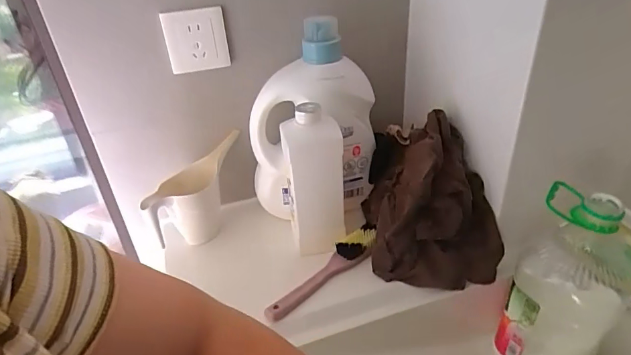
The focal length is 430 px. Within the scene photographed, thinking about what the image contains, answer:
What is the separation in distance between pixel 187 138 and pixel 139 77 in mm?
130

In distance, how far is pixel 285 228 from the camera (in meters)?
0.715

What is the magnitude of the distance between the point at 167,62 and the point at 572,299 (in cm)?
63.6

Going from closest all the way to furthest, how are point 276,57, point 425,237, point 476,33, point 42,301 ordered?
point 42,301 < point 425,237 < point 276,57 < point 476,33

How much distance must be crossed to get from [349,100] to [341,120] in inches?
1.36

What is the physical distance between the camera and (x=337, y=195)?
619 millimetres

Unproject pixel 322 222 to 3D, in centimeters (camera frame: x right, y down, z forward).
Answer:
(1.1, 6.7, 64.3)

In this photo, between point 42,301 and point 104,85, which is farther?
point 104,85

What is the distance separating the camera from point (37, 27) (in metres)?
0.579

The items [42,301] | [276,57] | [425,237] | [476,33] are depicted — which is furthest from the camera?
[476,33]

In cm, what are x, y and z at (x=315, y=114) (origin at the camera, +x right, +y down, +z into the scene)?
(0.0, -8.3, 55.8)

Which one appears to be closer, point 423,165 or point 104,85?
point 423,165

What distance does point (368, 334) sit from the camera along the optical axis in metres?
0.572

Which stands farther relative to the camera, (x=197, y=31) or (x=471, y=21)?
(x=471, y=21)

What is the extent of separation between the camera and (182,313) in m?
0.344

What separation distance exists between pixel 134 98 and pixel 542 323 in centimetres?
70.7

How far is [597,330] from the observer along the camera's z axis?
0.486 metres

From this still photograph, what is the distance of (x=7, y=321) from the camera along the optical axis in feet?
0.648

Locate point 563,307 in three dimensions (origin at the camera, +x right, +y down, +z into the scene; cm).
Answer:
(28.8, 15.1, 49.4)

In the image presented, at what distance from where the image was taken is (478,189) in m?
0.607

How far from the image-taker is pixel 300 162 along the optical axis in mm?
593

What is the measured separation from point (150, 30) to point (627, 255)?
740 millimetres

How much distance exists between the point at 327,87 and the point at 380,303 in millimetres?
311
